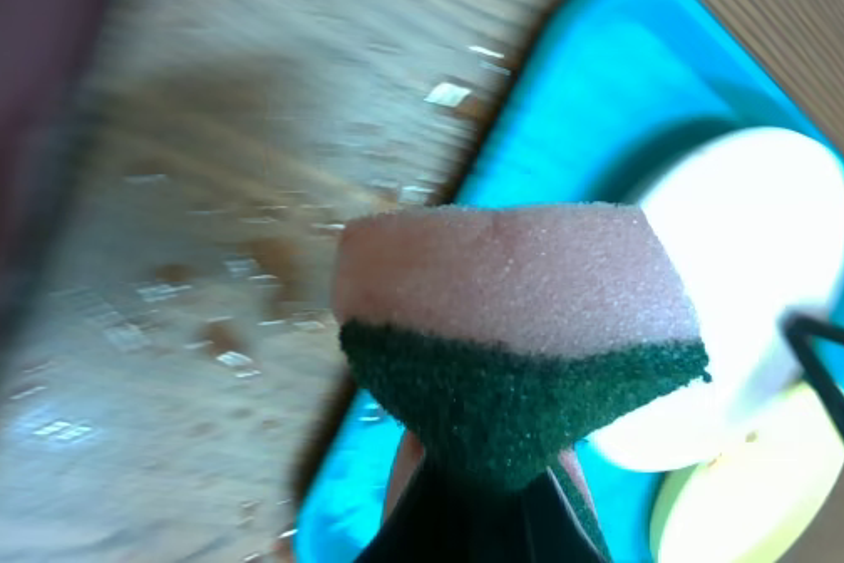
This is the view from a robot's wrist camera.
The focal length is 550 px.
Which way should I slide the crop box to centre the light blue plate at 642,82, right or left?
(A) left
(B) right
B
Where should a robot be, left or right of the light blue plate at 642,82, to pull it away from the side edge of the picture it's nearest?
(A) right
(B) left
B
